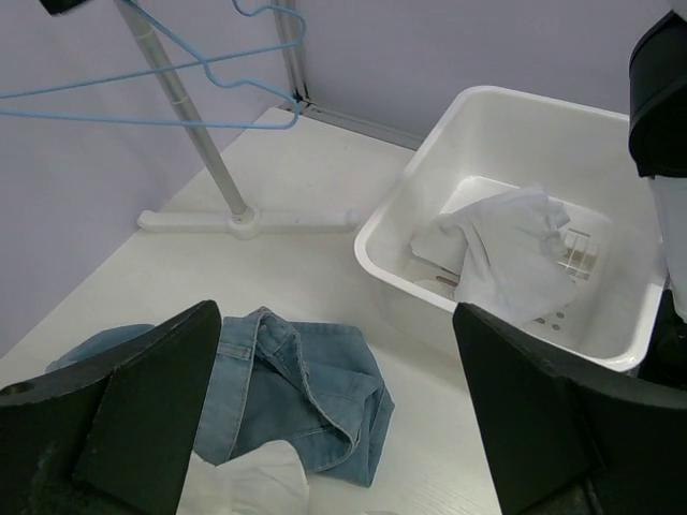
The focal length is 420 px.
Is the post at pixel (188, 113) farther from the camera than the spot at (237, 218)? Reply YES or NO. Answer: NO
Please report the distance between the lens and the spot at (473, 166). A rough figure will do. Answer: 66cm
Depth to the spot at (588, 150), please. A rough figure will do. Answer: 56cm
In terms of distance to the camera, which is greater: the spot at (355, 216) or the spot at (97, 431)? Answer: the spot at (355, 216)
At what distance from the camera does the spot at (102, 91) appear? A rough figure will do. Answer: 58cm
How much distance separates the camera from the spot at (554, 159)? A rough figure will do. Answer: 59cm
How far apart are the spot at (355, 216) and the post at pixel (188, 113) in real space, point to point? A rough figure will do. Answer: 28cm
